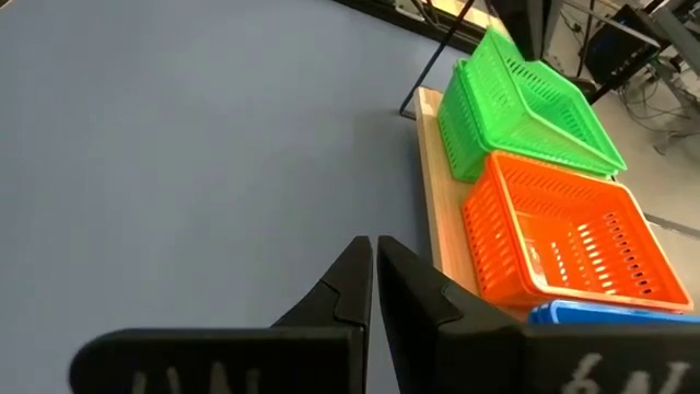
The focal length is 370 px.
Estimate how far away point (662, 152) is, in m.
2.288
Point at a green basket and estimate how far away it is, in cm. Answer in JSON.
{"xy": [516, 109], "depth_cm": 28.2}
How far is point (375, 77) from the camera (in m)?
0.463
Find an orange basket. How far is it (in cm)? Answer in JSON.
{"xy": [564, 245], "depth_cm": 34.4}
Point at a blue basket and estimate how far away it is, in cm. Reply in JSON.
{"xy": [560, 312], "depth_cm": 21.6}
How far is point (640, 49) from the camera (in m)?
2.264
